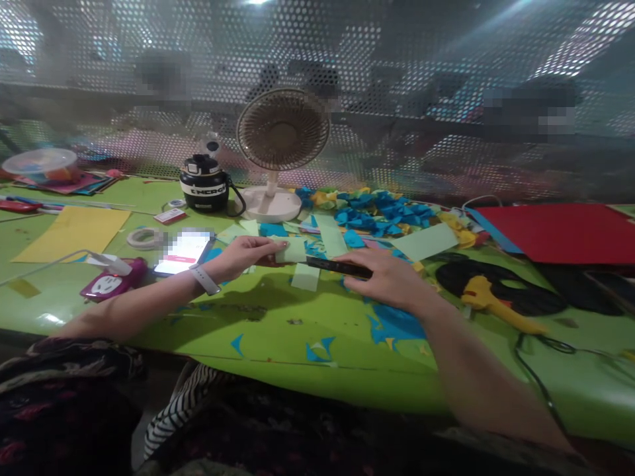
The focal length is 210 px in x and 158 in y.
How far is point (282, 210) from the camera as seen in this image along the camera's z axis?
0.537 meters

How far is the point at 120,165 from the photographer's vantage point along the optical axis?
0.519 m

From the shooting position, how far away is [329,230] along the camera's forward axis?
550 millimetres

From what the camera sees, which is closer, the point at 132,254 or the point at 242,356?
the point at 242,356

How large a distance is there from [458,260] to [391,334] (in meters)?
0.304

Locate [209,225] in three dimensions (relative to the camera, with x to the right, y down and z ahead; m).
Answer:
(-0.265, -0.044, 0.466)

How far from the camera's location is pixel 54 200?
1.208 feet

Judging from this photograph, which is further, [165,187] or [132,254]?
[165,187]

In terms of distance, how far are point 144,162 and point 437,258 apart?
898 mm

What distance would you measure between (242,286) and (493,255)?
2.022ft

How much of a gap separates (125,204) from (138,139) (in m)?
0.524

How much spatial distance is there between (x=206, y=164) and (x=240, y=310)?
0.401 m

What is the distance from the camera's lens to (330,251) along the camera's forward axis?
19.26 inches

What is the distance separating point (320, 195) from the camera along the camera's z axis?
64.5cm

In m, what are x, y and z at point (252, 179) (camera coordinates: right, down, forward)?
(-0.208, -0.250, 0.639)

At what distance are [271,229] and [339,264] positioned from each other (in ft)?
0.756

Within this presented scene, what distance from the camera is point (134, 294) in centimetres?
20.2

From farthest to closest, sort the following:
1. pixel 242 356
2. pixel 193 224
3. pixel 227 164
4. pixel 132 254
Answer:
pixel 227 164 → pixel 193 224 → pixel 132 254 → pixel 242 356

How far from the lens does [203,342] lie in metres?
0.259

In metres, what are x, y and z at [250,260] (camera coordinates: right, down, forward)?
(-0.093, 0.042, 0.278)

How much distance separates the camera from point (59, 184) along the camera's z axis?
415mm

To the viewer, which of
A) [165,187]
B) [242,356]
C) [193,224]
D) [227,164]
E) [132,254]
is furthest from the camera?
[227,164]
